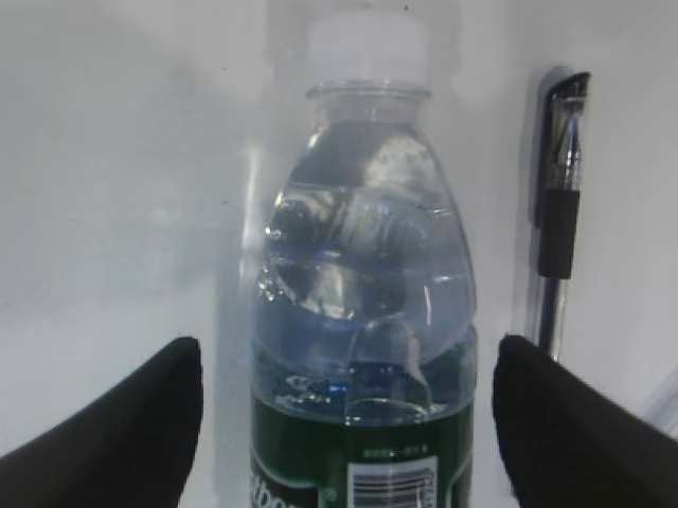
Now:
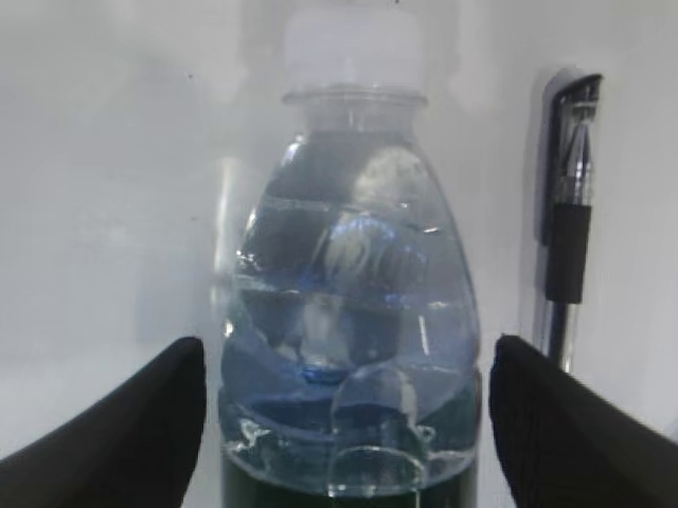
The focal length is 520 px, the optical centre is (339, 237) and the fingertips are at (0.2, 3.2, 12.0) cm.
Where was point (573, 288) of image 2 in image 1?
[564, 265]
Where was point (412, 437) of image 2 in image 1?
[416, 379]
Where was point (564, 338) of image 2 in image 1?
[555, 311]
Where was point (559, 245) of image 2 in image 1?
[551, 226]
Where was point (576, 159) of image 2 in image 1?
[567, 148]
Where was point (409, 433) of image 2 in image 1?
[413, 375]
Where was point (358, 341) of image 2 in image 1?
[370, 300]
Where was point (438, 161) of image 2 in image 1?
[441, 150]
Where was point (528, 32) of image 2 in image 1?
[523, 34]
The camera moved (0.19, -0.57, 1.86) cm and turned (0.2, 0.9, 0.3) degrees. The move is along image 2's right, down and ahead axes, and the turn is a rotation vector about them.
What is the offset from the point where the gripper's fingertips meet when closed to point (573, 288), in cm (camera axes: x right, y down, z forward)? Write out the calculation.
Same point in image 1: (564, 265)
Lens distortion: small
Corrected for the turn = (564, 265) rotated by (-0.2, -0.9, -0.3) degrees = (555, 265)
Parallax in y = 265 − 288 = -23 px
Pixels from centre = 265 − 237 = 28 px
Depth = (focal length × move down − pixels from centre × move ahead) / parallax = (520 × (-0.57) − 28 × 1.86) / (-23) = (-296.4 − 52.08) / (-23) = -348.48 / (-23) = 15.2 cm
Right of the camera = (x − centre x) × depth / focal length = (573 − 339) × 15.2 / 520 = 6.8 cm
Down from the camera = (y − centre y) × depth / focal length = (288 − 237) × 15.2 / 520 = 1.5 cm
From the fingertips = (right, down, depth) − fingertips = (6.8, 1.5, 15.2) − (0.2, 3.2, 12.0) = (6.6, -1.7, 3.2) cm
Between the fingers? no
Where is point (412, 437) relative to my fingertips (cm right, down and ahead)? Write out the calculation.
Same point in image 1: (416, 379)
Lens distortion: small
Corrected for the turn = (416, 379) rotated by (-0.2, -0.9, -0.3) degrees = (408, 380)
Parallax in y = 380 − 437 = -57 px
Pixels from centre = 380 − 237 = 143 px
Depth = (focal length × move down − pixels from centre × move ahead) / parallax = (520 × (-0.57) − 143 × 1.86) / (-57) = (-296.4 − 265.98) / (-57) = -562.38 / (-57) = 9.9 cm
Right of the camera = (x − centre x) × depth / focal length = (412 − 339) × 9.9 / 520 = 1.4 cm
Down from the camera = (y − centre y) × depth / focal length = (437 − 237) × 9.9 / 520 = 3.8 cm
From the fingertips = (right, down, depth) − fingertips = (1.4, 3.8, 9.9) − (0.2, 3.2, 12.0) = (1.2, 0.6, -2.1) cm
Between the fingers? yes
